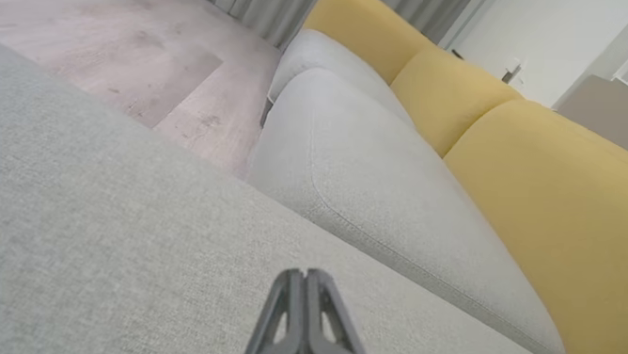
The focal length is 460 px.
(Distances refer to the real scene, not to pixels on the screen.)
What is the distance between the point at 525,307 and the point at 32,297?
2.454 ft

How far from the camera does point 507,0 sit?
9.696 feet

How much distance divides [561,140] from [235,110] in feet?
3.676

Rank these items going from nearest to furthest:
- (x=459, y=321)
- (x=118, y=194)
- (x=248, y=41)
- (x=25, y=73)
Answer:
(x=118, y=194) < (x=25, y=73) < (x=459, y=321) < (x=248, y=41)

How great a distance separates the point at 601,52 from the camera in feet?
5.986

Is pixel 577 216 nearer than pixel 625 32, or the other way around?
pixel 577 216

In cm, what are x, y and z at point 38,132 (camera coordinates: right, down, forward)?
(-16.9, -2.7, 28.1)

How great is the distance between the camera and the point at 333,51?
223.2 cm

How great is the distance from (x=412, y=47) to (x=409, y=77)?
27.8 cm

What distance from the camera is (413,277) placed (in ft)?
2.109

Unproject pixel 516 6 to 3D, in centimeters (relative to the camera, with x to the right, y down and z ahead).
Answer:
(114.4, -95.6, 277.6)

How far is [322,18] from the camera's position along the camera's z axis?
9.267 ft

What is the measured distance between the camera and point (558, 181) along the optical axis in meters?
1.120

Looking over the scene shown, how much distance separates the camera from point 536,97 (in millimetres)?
2035

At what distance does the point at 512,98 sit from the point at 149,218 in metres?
1.669

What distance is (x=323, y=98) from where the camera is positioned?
1153mm

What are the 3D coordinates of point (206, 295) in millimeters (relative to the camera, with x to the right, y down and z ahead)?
(-58, 63, 239)

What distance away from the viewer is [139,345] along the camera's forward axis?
186 mm

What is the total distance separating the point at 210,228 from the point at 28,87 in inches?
6.68

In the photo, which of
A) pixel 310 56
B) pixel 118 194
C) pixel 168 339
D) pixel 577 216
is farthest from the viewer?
pixel 310 56

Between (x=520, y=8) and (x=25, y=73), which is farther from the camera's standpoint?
(x=520, y=8)

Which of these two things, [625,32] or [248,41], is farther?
[248,41]

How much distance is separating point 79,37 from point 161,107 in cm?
36.1
